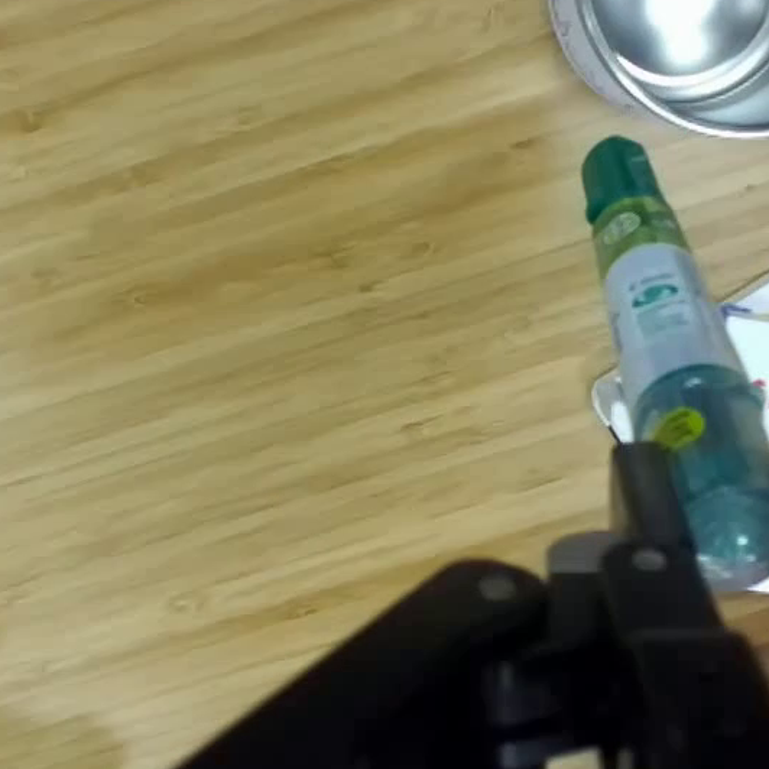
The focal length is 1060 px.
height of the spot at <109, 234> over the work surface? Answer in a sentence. Its height is 0.000 m.
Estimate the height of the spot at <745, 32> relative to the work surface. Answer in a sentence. Its height is 0.015 m.
